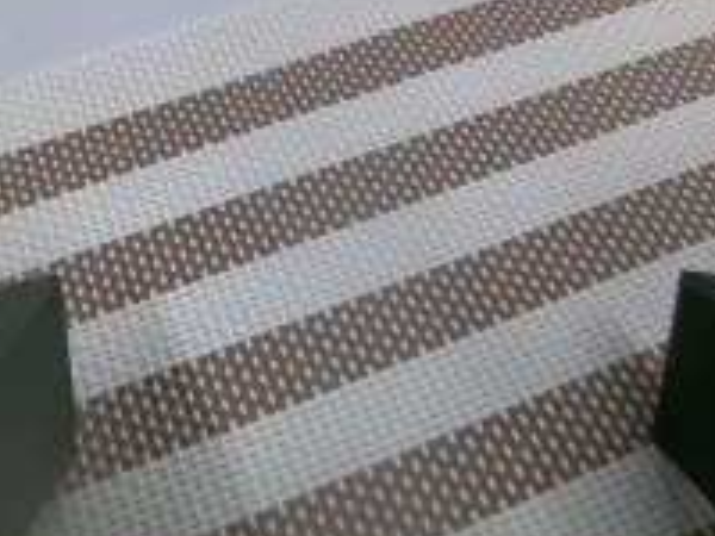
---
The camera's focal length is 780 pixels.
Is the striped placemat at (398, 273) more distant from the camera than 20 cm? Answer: No.
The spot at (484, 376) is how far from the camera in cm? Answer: About 10.8 cm.
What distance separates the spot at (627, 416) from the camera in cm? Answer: About 10.7 cm.
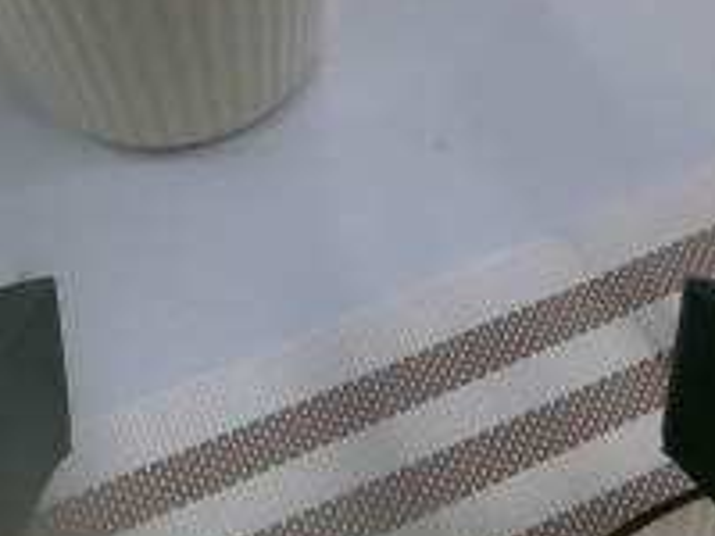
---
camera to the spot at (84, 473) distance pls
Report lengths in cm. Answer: About 16.9 cm.
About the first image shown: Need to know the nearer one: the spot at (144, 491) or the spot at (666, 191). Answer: The spot at (144, 491).
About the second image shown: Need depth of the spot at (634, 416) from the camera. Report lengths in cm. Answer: About 18.5 cm.
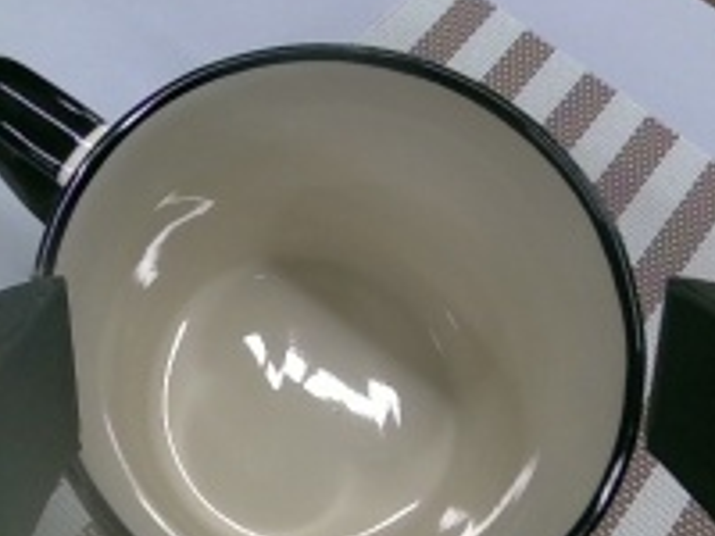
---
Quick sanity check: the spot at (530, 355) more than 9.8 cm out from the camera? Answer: Yes.
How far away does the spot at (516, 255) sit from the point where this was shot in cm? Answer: About 14.1 cm.
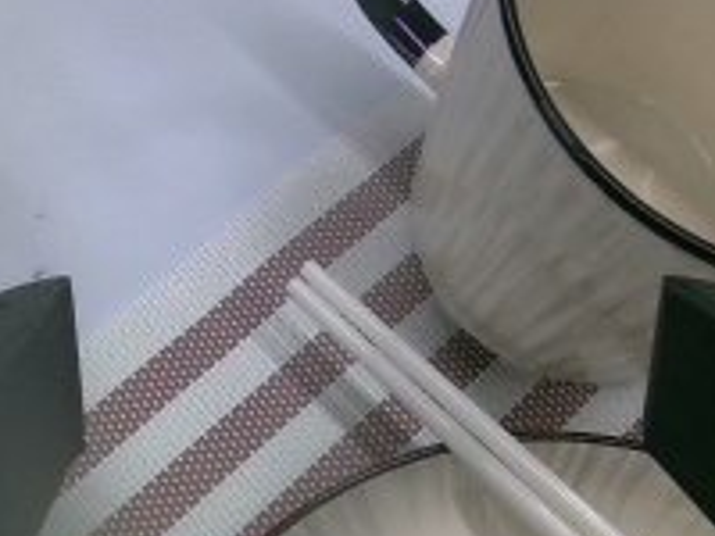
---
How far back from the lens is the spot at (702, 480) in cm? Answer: About 8.6 cm.
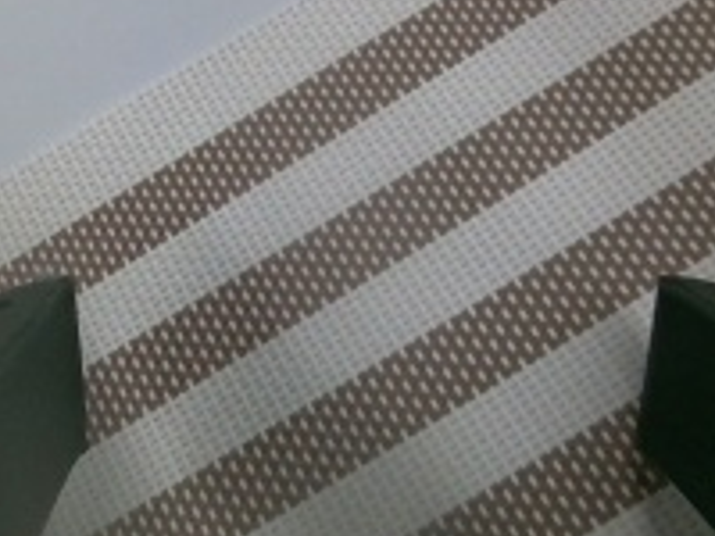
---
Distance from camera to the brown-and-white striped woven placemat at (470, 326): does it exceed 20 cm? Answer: No.
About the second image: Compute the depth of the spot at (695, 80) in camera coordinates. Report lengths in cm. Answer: About 22.5 cm.
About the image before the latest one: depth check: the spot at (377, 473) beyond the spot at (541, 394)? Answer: No.
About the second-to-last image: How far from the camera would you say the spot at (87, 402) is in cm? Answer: About 18.5 cm.
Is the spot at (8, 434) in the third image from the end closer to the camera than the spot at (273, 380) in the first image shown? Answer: Yes.
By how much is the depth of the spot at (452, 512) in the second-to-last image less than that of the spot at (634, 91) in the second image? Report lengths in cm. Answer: 5.2 cm.
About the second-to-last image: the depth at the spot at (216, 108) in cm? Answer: About 21.1 cm.
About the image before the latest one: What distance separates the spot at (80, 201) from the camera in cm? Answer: About 20.0 cm.
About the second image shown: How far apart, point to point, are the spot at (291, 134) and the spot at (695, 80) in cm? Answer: About 11.4 cm.
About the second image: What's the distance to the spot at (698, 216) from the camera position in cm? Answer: About 20.7 cm.
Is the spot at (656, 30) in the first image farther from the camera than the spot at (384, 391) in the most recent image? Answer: Yes.
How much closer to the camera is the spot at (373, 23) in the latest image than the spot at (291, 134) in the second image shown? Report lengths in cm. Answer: 7.9 cm.
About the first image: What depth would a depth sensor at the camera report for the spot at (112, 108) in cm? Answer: About 12.8 cm.
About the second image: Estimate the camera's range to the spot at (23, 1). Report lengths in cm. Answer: About 15.4 cm.
